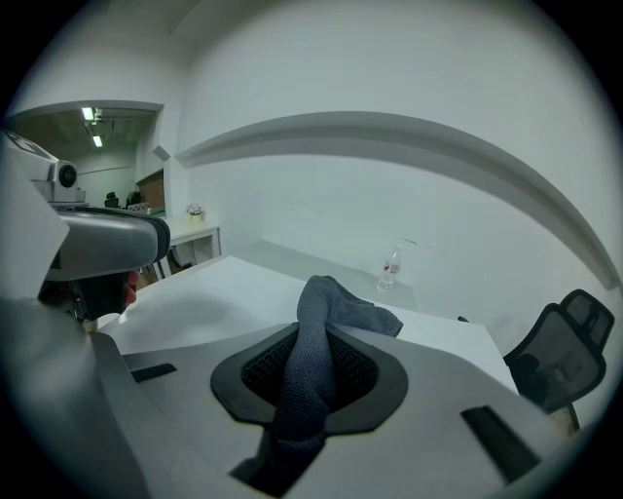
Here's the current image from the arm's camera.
- pixel x=188, y=261 camera depth (millimetres): 1723
- distance from camera to pixel x=201, y=321 (millimetres): 118
- 3D distance between pixel x=188, y=261 and pixel x=332, y=293 (millimetres): 2387
- distance camera to pixel x=355, y=242 (millimetres): 764
